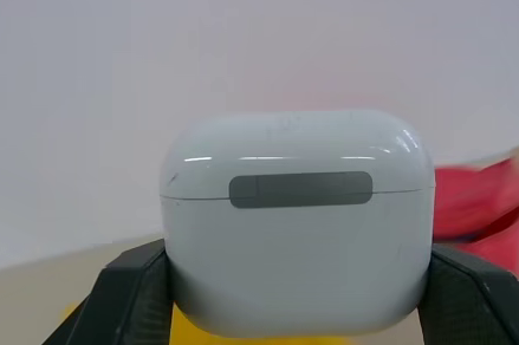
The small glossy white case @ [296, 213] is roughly forty-nine millimetres across.
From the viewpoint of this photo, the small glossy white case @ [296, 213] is eighty-three millimetres away.
